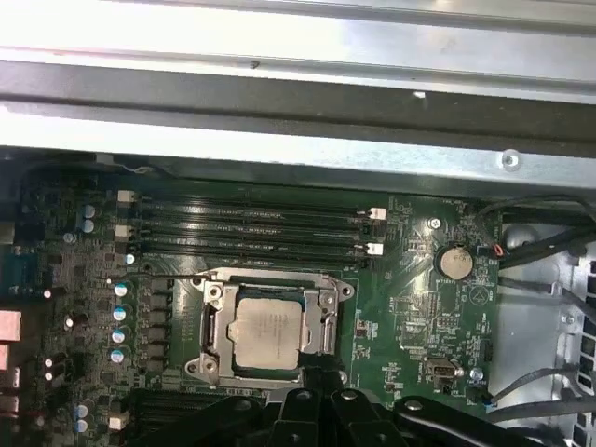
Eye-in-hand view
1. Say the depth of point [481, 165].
Somewhere near 8.3 cm.
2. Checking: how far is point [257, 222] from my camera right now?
Depth: 23.3 cm.
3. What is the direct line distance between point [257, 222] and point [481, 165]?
I'd say 16.4 cm.
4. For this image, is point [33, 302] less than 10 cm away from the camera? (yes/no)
no
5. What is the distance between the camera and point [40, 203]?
It's roughly 23.4 cm from the lens.
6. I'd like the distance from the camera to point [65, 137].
I'd estimate 8.3 cm.
